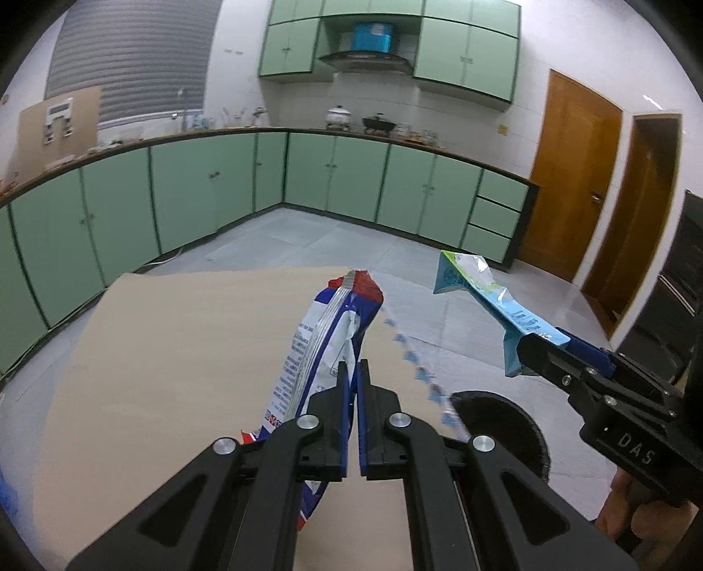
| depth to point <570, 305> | 1.69 m. |
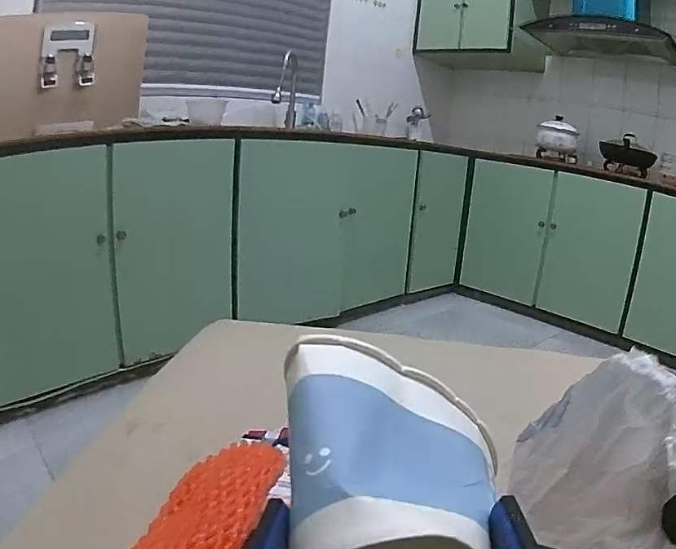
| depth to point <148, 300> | 1.48 m. |
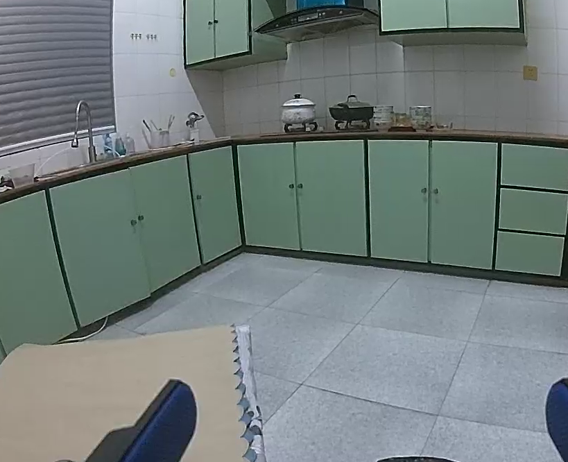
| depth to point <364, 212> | 2.38 m. |
